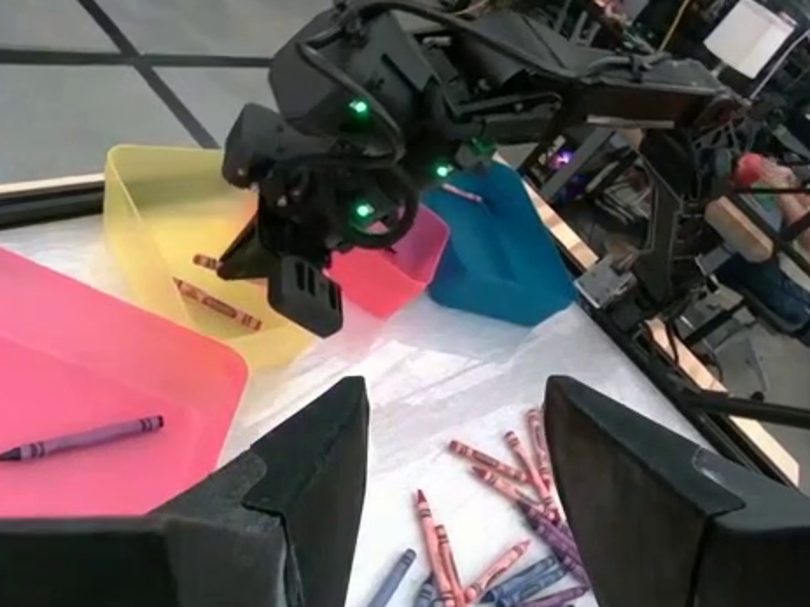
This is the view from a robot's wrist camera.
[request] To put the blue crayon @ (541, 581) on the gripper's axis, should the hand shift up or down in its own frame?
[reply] down
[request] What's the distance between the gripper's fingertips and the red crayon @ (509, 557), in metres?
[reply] 0.417
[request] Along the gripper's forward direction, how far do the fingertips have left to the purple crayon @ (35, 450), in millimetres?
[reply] 180
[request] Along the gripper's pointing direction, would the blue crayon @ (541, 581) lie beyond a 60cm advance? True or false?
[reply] False.
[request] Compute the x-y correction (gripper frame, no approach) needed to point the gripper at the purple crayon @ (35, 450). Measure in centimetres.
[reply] 22.5 to the left; 13.5 down
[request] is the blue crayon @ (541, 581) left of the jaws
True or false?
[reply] False.
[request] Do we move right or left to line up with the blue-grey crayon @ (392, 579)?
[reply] left
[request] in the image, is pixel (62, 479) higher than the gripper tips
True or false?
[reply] False.
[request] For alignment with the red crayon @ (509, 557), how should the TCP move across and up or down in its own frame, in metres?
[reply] 0.077 to the right; 0.303 down
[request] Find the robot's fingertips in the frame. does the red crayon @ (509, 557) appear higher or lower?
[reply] Lower.
